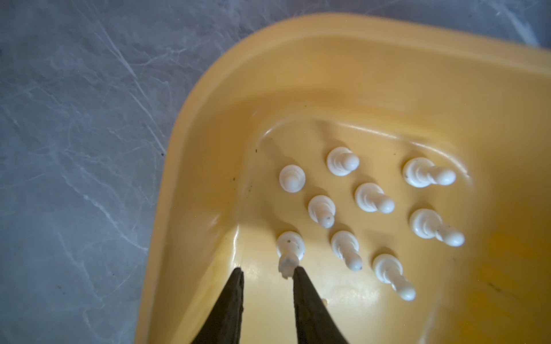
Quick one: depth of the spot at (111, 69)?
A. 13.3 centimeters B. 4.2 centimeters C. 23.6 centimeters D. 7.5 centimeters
A
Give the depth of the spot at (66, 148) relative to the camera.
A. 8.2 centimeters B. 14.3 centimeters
B
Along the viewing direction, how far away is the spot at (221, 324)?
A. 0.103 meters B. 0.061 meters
B
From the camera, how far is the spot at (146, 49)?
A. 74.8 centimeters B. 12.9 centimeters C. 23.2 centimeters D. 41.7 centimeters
B
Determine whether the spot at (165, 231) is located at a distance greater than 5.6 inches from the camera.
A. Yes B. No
B
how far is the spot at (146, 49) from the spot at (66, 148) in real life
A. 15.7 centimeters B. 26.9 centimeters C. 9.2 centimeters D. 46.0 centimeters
C
